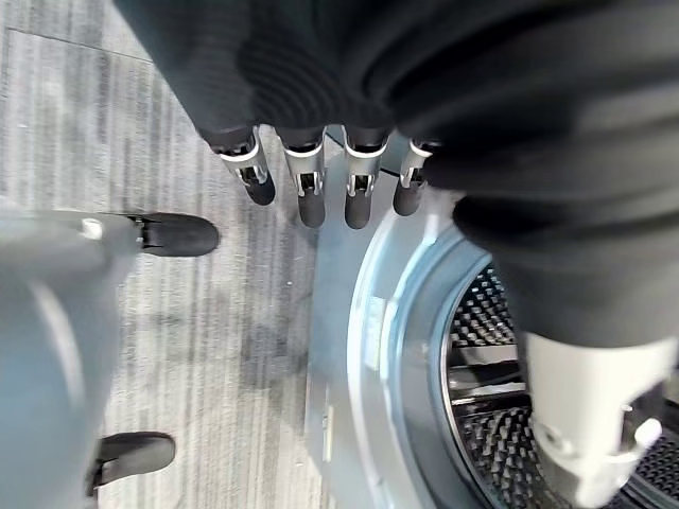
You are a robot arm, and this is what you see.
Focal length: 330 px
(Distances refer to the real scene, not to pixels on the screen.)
The point at (179, 478) is how far from the point at (204, 246)?
=> 40.0 centimetres
The point at (497, 207) to the point at (34, 425), how far?
=> 16.6 centimetres
the depth at the point at (179, 478)?
=> 56.8 centimetres
What's the distance to the point at (204, 246) from the camera position?
=> 51.3 centimetres
Give me the direct distance from the point at (226, 248) to the point at (489, 231).
=> 53.0 centimetres
Seen from the camera, which is farther off, the point at (489, 231) or the point at (226, 248)?
=> the point at (226, 248)
Would you say the point at (288, 358) lies more than 100 centimetres from where the camera is? Yes or no?
=> no
